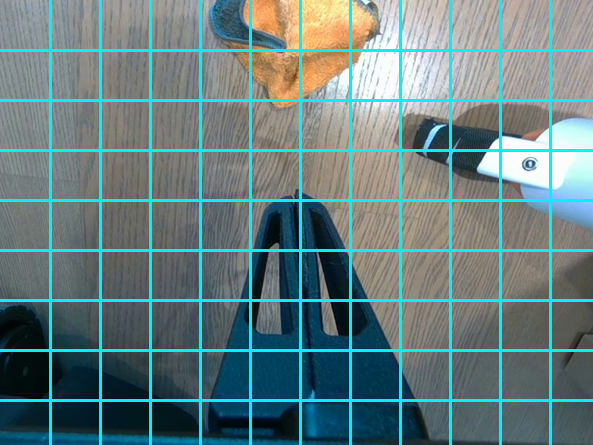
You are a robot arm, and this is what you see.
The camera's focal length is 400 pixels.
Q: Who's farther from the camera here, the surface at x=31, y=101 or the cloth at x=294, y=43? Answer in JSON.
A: {"value": "surface at x=31, y=101"}
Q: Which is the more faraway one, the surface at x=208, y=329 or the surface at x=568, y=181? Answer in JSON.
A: {"value": "surface at x=208, y=329"}
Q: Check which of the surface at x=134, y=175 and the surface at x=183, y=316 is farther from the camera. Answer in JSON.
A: {"value": "surface at x=183, y=316"}
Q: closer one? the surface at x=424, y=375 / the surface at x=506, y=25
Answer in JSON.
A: {"value": "surface at x=506, y=25"}
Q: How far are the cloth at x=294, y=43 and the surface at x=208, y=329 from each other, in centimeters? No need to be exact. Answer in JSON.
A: {"value_cm": 34}
